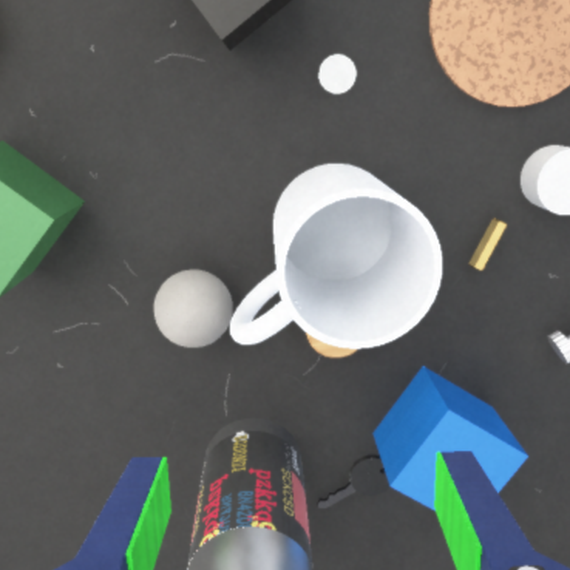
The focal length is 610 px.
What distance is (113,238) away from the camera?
13.58 inches

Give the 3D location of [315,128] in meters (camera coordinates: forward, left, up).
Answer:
(0.331, -0.017, 0.085)

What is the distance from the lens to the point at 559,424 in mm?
391

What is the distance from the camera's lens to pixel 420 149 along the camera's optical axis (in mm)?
336

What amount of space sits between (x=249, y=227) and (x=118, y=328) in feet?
0.324

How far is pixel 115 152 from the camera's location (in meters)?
0.331

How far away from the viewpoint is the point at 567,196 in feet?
1.062

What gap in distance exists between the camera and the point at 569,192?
32.3cm

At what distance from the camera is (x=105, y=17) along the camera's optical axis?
1.018 ft

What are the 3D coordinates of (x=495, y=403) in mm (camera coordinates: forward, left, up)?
(385, -132, -75)

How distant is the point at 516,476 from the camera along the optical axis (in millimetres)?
402
